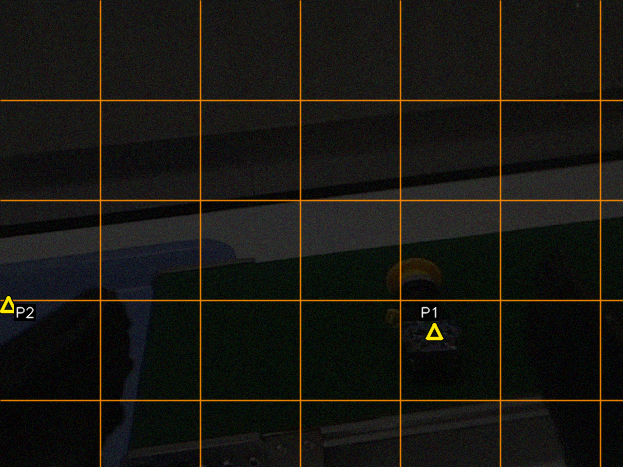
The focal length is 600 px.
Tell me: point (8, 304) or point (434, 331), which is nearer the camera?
Point (434, 331).

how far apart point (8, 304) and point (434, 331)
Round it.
39 cm.

